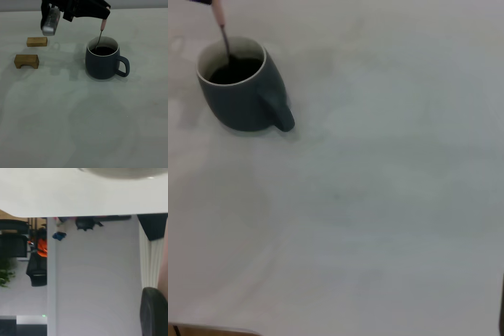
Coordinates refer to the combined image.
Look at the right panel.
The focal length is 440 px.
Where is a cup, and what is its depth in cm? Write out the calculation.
Location: (240, 105)
Edges: (208, 103), (280, 76)
Size in the image = sqrt((280 - 208)^2 + (103 - 76)^2) = 77 px
Actual size ≈ 9.1 cm
Distance = focal length * actual size / size in the image = 440 * 9.1 / 77 = 52.0 cm
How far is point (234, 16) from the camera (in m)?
0.68
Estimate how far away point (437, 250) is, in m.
0.50
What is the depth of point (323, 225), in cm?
51.2
